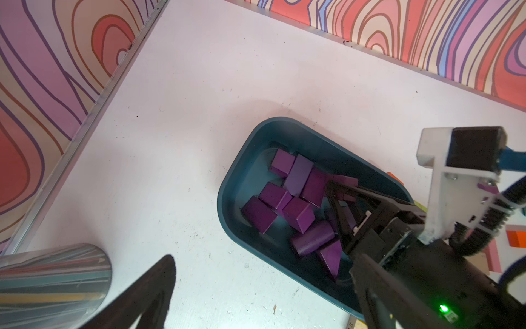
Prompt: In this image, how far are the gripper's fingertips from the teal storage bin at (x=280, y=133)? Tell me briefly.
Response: 0.201 m from the fingertips.

